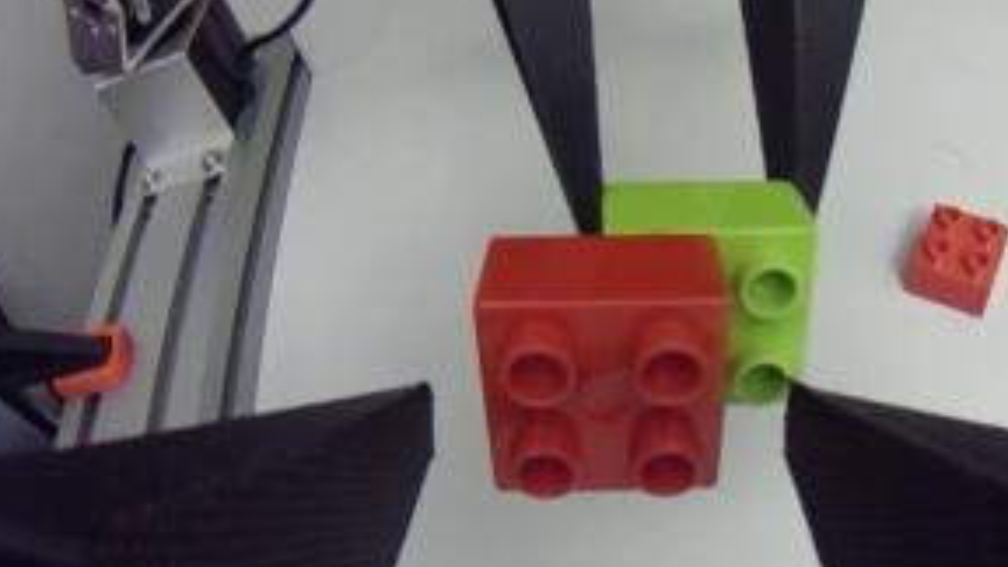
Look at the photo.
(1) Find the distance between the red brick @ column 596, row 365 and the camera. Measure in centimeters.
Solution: 9.8 centimeters
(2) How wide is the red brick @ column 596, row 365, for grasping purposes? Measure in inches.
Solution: 1.2 inches
